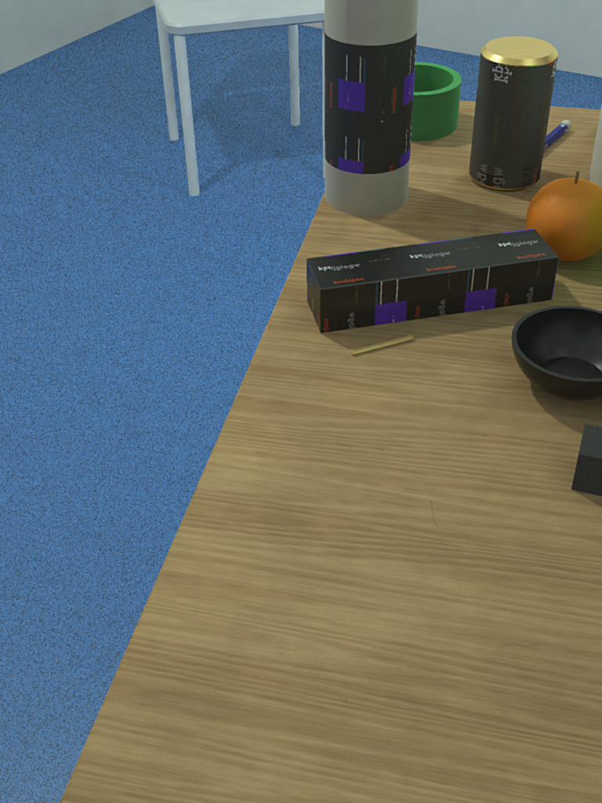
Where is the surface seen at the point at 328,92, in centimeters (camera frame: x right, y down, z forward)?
(2.3, -26.0, 81.6)

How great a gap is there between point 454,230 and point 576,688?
46.1cm

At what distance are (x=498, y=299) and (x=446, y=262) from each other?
0.169ft

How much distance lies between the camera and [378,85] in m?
0.788

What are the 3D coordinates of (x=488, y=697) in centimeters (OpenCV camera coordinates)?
(9.2, 14.5, 47.6)

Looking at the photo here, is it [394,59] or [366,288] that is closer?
[366,288]

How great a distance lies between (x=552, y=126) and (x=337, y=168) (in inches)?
11.41

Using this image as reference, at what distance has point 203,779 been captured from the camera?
445 mm

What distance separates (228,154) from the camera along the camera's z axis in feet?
9.370

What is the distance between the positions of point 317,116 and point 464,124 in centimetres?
214.3

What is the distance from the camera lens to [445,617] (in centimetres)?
51.4

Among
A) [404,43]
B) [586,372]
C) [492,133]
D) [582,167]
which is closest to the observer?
[586,372]

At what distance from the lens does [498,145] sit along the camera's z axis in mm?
864

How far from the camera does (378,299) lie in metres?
0.713

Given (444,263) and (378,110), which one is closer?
(444,263)

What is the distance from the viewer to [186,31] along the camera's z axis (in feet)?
7.795

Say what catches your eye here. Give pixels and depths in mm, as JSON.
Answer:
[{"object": "bowl", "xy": [561, 350], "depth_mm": 687}, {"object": "can", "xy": [512, 112], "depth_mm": 842}]

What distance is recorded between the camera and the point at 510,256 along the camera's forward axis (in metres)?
0.727
